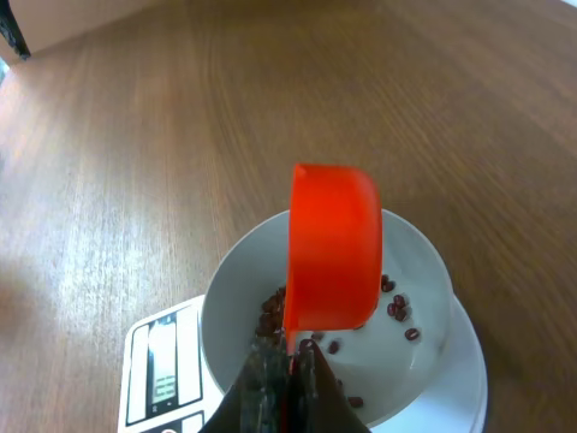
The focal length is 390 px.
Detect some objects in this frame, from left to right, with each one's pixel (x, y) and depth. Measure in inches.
1. white kitchen scale: [167, 385], 9.8 in
2. white bowl: [387, 363], 7.8 in

